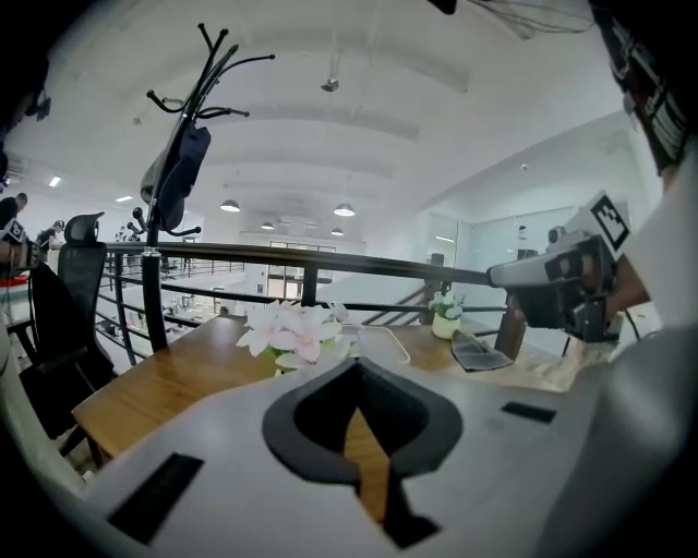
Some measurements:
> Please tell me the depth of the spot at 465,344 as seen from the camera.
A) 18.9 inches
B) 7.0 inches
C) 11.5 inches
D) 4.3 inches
A
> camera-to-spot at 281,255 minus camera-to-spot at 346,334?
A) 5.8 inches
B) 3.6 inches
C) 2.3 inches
A
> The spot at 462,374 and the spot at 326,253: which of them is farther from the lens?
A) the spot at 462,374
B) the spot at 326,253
B
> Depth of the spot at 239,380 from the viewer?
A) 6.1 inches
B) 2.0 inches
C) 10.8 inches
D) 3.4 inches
C
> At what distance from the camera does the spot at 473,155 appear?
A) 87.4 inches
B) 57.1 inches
B
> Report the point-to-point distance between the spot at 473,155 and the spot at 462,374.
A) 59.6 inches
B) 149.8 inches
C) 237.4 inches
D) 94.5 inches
D
